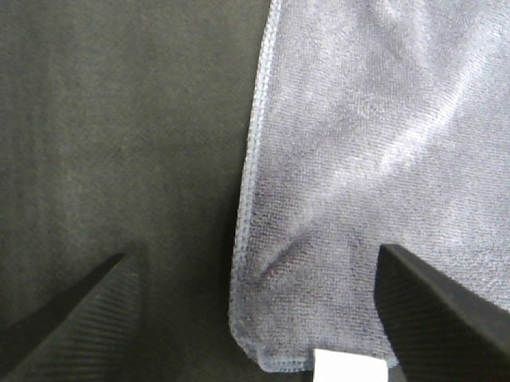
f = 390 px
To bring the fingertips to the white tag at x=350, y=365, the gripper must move 4 cm to the right, 5 cm down and 1 cm forward.
